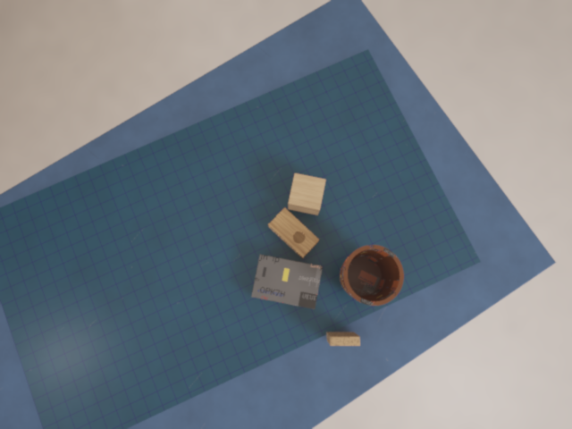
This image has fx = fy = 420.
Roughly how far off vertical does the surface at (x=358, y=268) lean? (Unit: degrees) 90
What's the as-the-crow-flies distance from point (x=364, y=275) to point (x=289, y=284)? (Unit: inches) 4
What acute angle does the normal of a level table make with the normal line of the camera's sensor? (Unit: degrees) 9
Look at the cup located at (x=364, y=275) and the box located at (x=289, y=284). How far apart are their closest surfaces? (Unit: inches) 1
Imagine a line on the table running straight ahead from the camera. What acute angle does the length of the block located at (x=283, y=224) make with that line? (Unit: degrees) 43
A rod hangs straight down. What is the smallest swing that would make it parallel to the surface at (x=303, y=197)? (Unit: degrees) 90
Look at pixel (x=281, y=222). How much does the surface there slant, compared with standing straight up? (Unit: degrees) 90
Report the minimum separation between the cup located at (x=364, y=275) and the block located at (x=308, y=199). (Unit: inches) 3
